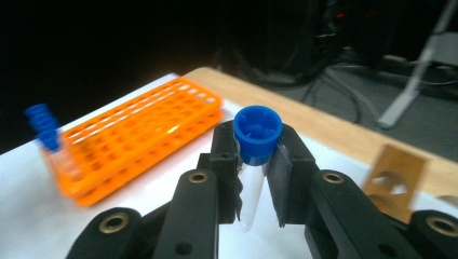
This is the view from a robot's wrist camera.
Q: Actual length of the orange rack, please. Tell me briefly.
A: Best guess, 23.8 cm.
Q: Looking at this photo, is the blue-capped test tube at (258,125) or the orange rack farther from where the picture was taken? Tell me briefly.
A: The orange rack, by depth.
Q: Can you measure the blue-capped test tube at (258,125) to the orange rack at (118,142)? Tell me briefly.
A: Estimated: 28.5 cm.
